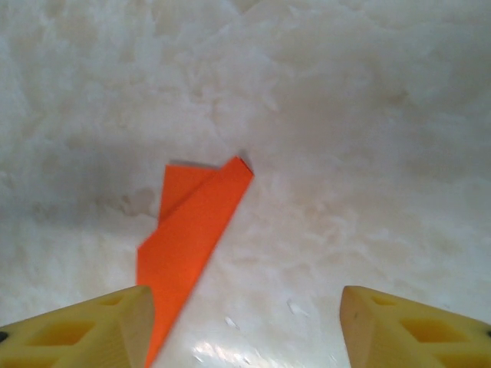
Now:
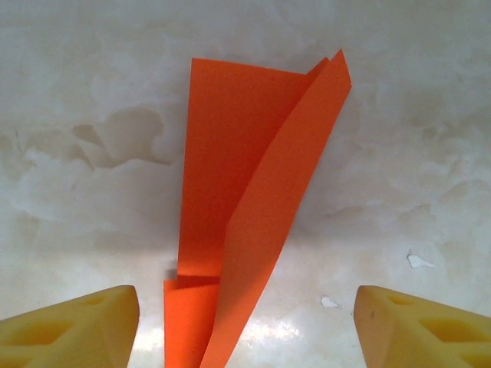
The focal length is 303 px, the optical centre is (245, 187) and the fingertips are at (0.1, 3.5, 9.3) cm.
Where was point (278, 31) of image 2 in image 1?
[215, 143]
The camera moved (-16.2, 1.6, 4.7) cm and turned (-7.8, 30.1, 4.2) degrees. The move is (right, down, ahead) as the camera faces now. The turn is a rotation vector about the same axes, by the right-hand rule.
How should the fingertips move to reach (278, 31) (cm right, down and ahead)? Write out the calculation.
Same point in image 1: (215, 143)
Lens distortion: small
With the camera's turn undone = (215, 143) rotated by (7.8, -30.1, -4.2) degrees = (16, 93)
Disparity in x = 16 - 278 = -262 px
Pixels from centre = 16 - 245 = -229 px
Depth = (focal length * move right - pixels from centre * move ahead) / disparity = (303 * (-16.2) - (-229) * 4.7) / (-262) = (-4908.6 - (-1076.3)) / (-262) = -3832.3 / (-262) = 14.6 cm
Right of the camera = (x - centre x) * depth / focal length = (278 - 245) * 14.6 / 303 = 1.6 cm
Down from the camera = (y - centre y) * depth / focal length = (31 - 187) * 14.6 / 303 = -7.5 cm
Offset = (right, down, depth) - fingertips = (1.6, -7.5, 14.6) - (0.1, 3.5, 9.3) = (1.5, -11.0, 5.3) cm
Between the fingers? no
